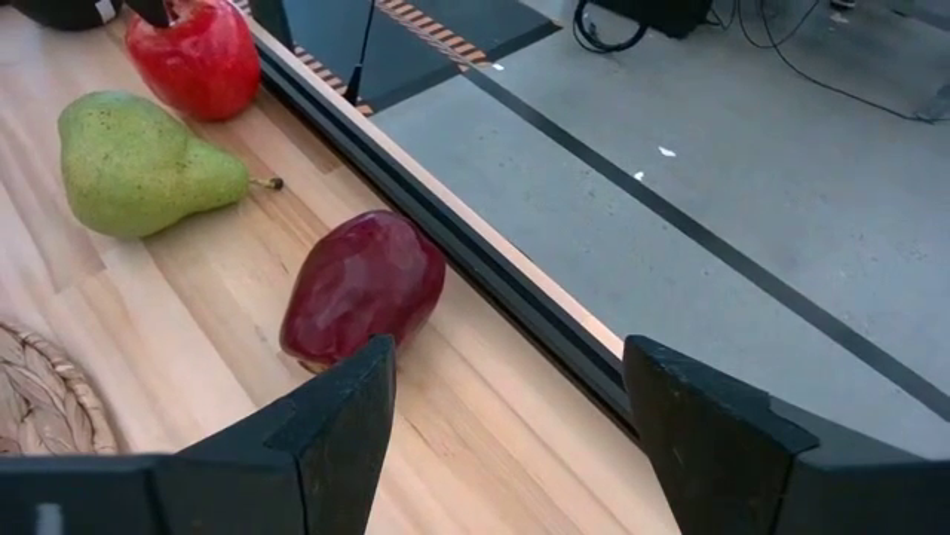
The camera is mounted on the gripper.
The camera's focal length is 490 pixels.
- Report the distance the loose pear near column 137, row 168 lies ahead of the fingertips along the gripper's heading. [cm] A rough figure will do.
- Close to 16 centimetres.
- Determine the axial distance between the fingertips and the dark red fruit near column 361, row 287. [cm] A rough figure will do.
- Around 10 centimetres forward.
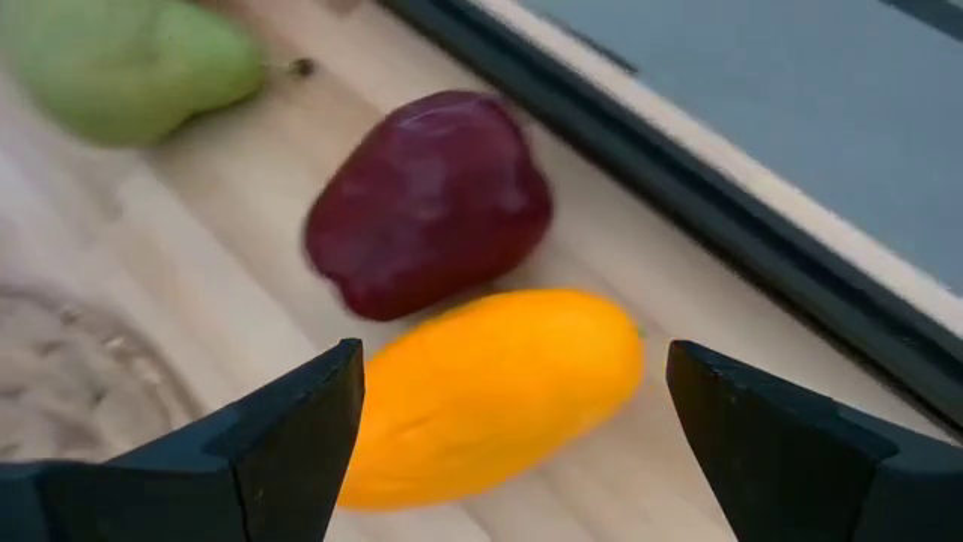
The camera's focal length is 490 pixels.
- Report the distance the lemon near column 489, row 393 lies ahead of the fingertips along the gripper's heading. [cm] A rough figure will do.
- Close to 2 centimetres.
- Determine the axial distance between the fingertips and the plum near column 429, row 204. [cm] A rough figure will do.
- Around 4 centimetres forward.
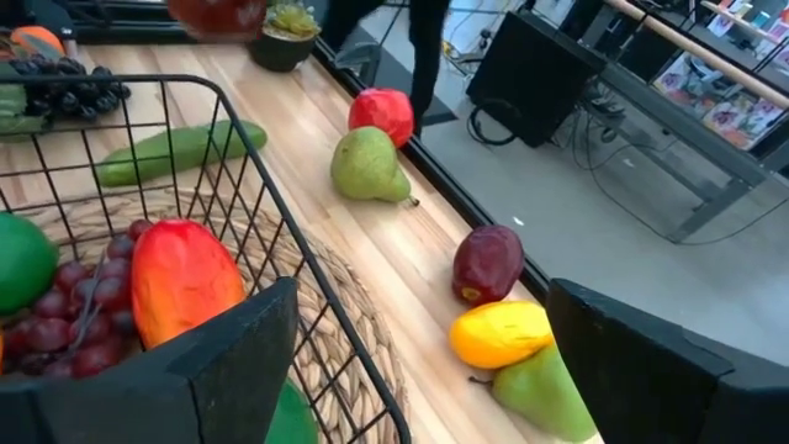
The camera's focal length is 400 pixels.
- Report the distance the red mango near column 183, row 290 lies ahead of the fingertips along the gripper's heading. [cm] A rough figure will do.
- Close to 10 centimetres.
